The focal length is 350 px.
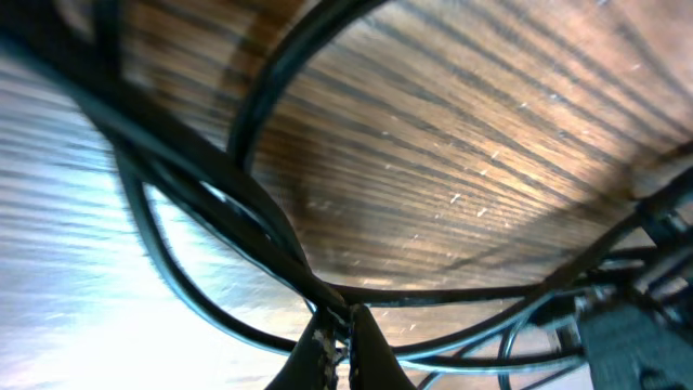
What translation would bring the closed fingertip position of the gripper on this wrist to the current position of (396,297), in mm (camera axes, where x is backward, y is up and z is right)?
(-24, -1, 18)

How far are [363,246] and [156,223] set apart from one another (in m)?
0.053

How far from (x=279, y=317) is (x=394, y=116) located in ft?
0.264

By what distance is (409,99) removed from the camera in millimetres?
69

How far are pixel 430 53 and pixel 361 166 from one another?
1.07 inches

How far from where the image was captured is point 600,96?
3.11 inches

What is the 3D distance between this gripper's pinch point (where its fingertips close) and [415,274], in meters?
0.033

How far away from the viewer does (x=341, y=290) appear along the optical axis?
11.0 cm

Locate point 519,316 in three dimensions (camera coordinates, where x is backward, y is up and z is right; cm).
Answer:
(-13.6, -4.7, 6.7)

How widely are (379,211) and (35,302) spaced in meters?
0.089

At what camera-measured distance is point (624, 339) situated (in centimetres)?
9.0

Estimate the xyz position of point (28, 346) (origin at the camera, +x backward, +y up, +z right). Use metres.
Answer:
(-0.099, -0.043, -0.091)

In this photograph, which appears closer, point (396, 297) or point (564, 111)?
point (564, 111)

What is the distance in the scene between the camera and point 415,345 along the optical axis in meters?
0.139

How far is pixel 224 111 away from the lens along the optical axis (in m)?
0.063

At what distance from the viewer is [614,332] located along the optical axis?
92 mm

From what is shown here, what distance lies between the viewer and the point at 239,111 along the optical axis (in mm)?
63

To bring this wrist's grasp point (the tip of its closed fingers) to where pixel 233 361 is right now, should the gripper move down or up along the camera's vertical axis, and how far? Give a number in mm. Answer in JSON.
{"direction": "down", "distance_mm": 29}

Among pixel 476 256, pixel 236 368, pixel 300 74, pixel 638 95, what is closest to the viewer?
pixel 300 74

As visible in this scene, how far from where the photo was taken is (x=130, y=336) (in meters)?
0.107

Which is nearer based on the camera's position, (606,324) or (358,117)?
(358,117)

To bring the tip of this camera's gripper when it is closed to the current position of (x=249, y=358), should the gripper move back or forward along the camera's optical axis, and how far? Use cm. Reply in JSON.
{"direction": "forward", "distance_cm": 3.8}

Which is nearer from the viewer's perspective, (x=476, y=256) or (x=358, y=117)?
(x=358, y=117)

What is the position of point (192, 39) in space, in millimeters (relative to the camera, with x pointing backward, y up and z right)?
(-53, 24, -24)

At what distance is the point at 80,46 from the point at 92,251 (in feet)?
0.159

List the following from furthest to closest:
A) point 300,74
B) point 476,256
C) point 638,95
1. point 476,256
2. point 638,95
3. point 300,74

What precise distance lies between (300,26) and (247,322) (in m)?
0.094
